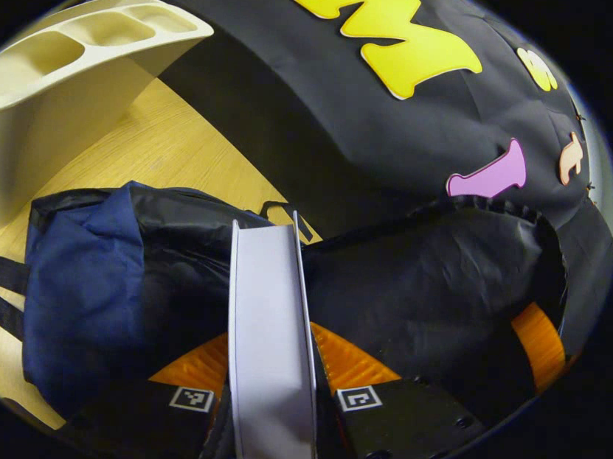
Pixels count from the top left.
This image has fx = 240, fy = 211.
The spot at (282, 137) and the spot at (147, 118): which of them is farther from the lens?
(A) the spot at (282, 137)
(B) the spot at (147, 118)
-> (A)
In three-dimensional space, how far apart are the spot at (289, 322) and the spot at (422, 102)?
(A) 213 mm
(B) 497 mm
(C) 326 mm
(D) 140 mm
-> (B)
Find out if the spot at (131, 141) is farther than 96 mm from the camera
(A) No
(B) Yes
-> (B)
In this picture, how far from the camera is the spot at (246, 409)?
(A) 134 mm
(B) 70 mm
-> (B)
